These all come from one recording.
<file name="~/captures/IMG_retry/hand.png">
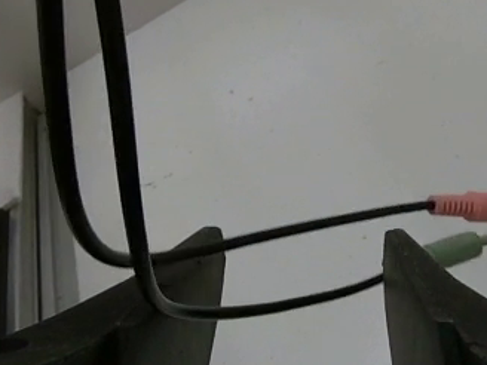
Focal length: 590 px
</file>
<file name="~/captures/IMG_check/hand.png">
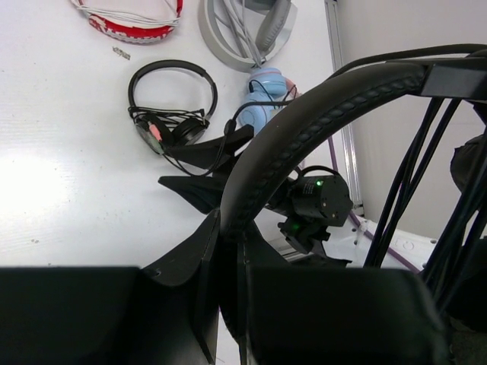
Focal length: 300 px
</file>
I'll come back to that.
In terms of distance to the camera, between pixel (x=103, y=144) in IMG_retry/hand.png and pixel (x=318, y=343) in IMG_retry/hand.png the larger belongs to pixel (x=103, y=144) in IMG_retry/hand.png.
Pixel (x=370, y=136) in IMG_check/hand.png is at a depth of 84.3 cm.
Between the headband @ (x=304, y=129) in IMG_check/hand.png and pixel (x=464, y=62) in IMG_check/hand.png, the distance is 5.1 cm.
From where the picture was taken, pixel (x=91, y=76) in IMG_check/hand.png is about 49.1 cm away.
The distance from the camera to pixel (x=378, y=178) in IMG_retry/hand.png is 35.7 cm.
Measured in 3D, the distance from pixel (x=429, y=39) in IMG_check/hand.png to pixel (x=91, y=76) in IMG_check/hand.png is 73.4 cm.
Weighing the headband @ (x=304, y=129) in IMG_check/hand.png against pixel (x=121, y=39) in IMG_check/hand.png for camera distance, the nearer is the headband @ (x=304, y=129) in IMG_check/hand.png.
